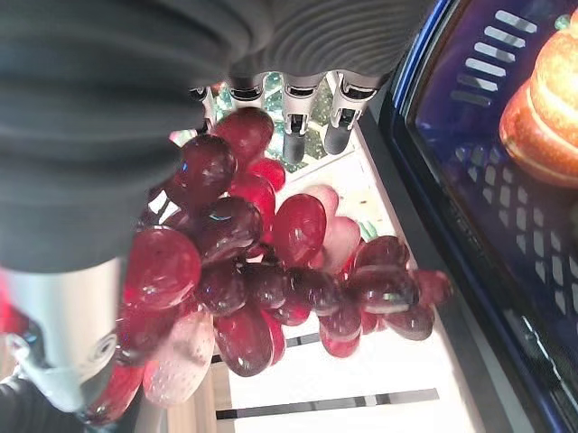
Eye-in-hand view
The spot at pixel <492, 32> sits 26 cm from the camera.
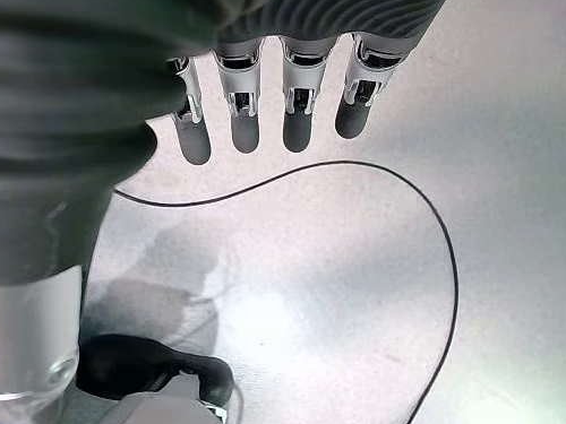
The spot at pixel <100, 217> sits 6 cm from the camera.
